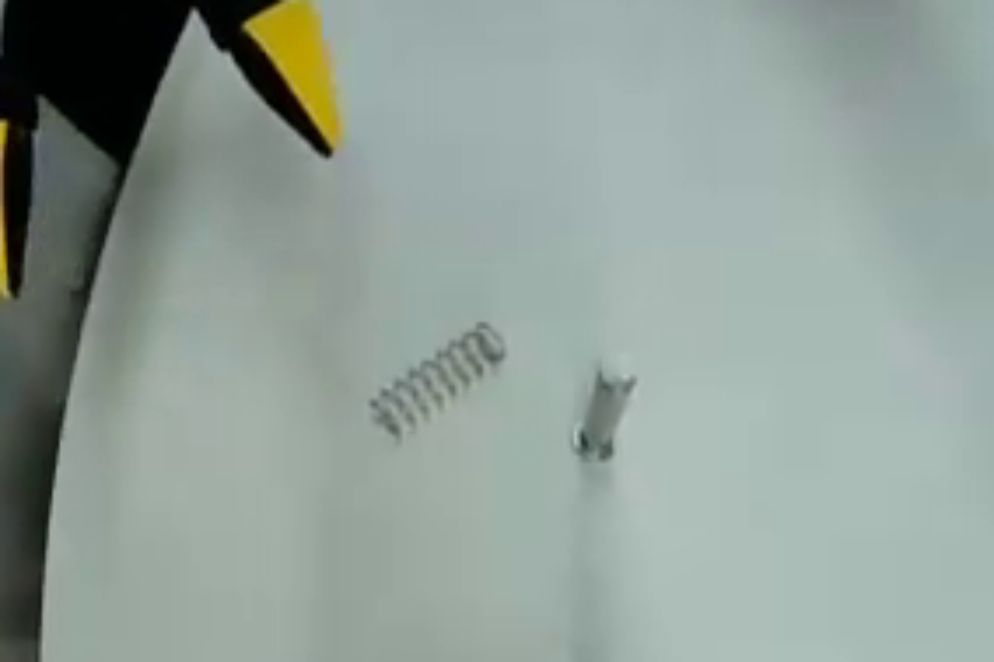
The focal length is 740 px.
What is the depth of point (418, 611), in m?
0.232
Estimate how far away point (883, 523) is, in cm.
26.0
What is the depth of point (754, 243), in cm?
30.5
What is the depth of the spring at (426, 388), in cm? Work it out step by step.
Real span ≈ 5.4 cm
Opposite edges: (380, 422), (499, 336)
Span in the image = √((499 - 380)² + (422 - 336)²) = 147 px
Distance = focal length · real span / span in the image = 740 · 5.4 / 147 = 27.2 cm
